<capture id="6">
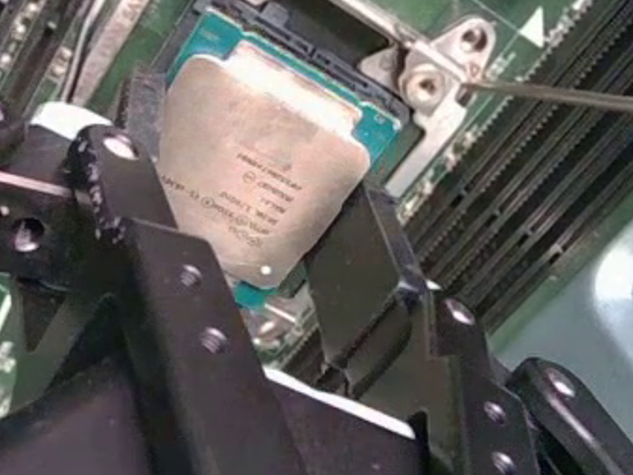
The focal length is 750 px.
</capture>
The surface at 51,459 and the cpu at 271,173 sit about 9.1 centimeters from each other.
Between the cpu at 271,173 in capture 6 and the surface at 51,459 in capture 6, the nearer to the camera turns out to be the surface at 51,459 in capture 6.
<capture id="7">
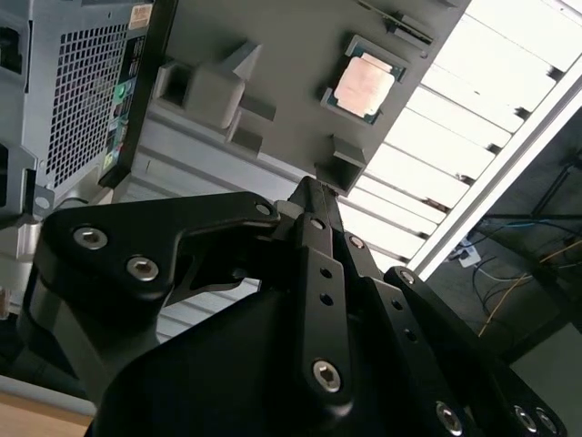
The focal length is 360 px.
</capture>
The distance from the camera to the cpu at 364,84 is 31.1 centimeters.
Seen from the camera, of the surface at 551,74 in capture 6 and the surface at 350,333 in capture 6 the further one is the surface at 551,74 in capture 6.
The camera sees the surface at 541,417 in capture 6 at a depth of 11.4 centimeters.
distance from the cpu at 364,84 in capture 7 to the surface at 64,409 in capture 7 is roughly 116.6 centimeters
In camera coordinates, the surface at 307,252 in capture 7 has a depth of 9.8 centimeters.
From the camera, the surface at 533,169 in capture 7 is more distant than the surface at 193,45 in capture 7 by 90.0 centimeters.
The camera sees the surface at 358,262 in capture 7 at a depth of 11.3 centimeters.
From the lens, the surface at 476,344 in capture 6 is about 12.2 centimeters away.
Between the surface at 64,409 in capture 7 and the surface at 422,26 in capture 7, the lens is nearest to the surface at 422,26 in capture 7.
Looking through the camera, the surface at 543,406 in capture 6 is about 11.5 centimeters away.
